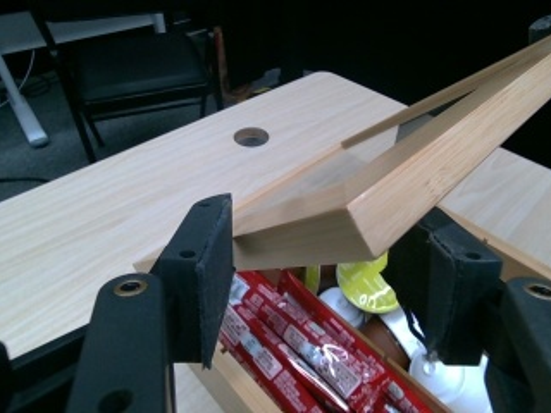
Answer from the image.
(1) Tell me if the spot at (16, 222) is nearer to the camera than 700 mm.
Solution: Yes.
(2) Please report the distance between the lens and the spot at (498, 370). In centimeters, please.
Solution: 6.6
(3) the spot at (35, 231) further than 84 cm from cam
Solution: No.
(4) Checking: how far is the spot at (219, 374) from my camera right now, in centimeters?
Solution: 21.7
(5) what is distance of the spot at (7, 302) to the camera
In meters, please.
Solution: 0.327
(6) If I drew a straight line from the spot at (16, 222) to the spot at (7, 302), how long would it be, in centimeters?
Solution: 10.3
